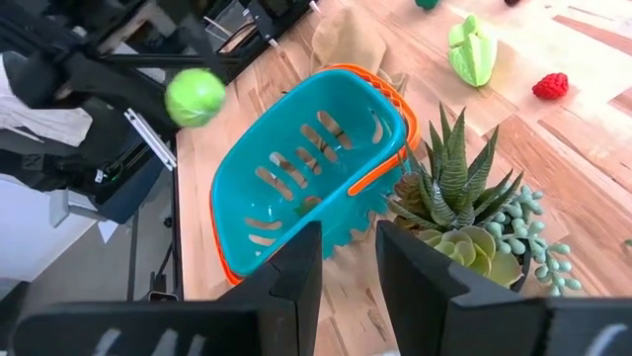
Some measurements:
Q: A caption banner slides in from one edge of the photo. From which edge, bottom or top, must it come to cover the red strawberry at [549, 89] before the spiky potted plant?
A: top
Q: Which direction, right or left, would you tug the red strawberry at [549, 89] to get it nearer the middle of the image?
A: left
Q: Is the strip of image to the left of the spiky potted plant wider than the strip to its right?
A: yes
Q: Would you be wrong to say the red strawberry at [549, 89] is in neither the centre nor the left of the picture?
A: no
